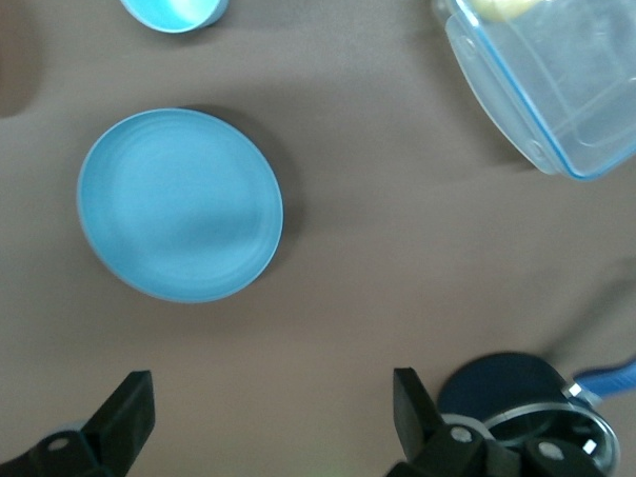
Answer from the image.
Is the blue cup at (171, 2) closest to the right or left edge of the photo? left
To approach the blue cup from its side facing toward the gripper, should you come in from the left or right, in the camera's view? right
